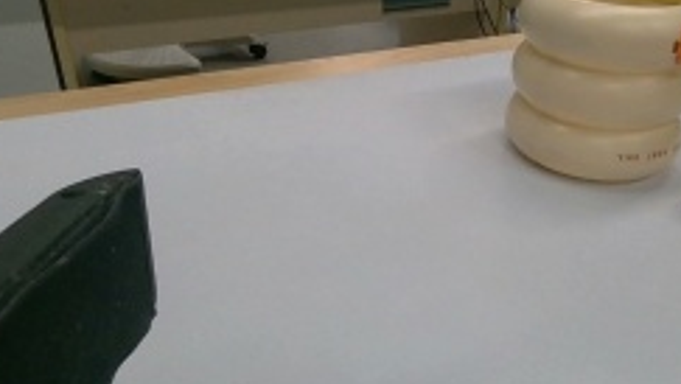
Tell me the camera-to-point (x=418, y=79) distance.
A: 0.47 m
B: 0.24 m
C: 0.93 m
A: 0.47 m
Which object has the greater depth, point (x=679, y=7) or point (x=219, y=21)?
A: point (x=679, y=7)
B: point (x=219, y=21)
B: point (x=219, y=21)
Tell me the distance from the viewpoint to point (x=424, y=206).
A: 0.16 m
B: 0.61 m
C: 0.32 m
C: 0.32 m
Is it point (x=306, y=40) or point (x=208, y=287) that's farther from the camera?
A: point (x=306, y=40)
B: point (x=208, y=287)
A: point (x=306, y=40)
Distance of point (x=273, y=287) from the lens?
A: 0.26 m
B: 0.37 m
A: 0.26 m
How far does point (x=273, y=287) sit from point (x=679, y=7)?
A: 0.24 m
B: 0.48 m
A: 0.24 m
